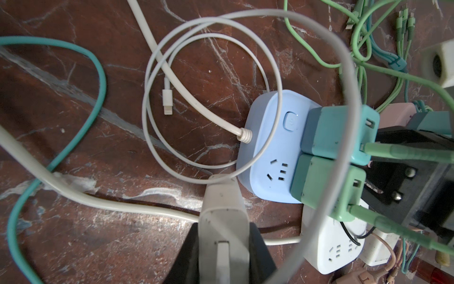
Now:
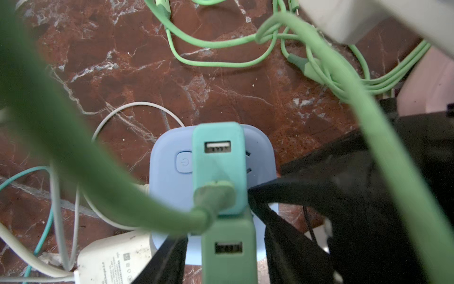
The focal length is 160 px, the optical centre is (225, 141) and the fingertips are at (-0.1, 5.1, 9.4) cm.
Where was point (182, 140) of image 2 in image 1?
[290, 103]
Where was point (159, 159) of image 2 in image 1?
[273, 111]
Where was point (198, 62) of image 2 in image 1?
[298, 37]
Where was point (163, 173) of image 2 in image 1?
[273, 123]
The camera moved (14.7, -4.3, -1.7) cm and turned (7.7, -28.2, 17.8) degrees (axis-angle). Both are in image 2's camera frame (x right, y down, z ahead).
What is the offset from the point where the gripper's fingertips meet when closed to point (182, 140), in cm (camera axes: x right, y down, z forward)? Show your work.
In image 1: (290, 103)
Lens distortion: small
Without the rotation = (290, 103) rotated by (-7.7, 28.2, -17.8) degrees = (389, 75)
Parallax in x = 389 - 182 = 207 px
Pixels from centre = 389 - 225 = 164 px
Depth = (focal length × move right - pixels from centre × move ahead) / parallax = (160 × 14.7 - 164 × (-1.7)) / 207 = (2352 - (-278.8)) / 207 = 2630.8 / 207 = 12.7 cm
Right of the camera = (x - centre x) × depth / focal length = (182 - 225) × 12.7 / 160 = -3.4 cm
Down from the camera = (y - centre y) × depth / focal length = (140 - 141) × 12.7 / 160 = -0.1 cm
From the fingertips = (right, down, depth) - fingertips = (-3.4, -0.1, 12.7) - (-0.1, 5.1, 9.4) = (-3.3, -5.2, 3.3) cm
Would closing now pinch that exact spot? no
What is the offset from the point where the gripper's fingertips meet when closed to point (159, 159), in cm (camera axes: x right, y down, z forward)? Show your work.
In image 1: (273, 111)
Lens distortion: small
Without the rotation = (273, 111) rotated by (-7.7, 28.2, -17.8) degrees = (366, 95)
Parallax in x = 366 - 159 = 207 px
Pixels from centre = 366 - 225 = 141 px
Depth = (focal length × move right - pixels from centre × move ahead) / parallax = (160 × 14.7 - 141 × (-1.7)) / 207 = (2352 - (-239.7)) / 207 = 2591.7 / 207 = 12.5 cm
Right of the camera = (x - centre x) × depth / focal length = (159 - 225) × 12.5 / 160 = -5.2 cm
Down from the camera = (y - centre y) × depth / focal length = (159 - 141) × 12.5 / 160 = 1.4 cm
From the fingertips = (right, down, depth) - fingertips = (-5.2, 1.4, 12.5) - (-0.1, 5.1, 9.4) = (-5.1, -3.7, 3.1) cm
Would closing now pinch that exact spot? no
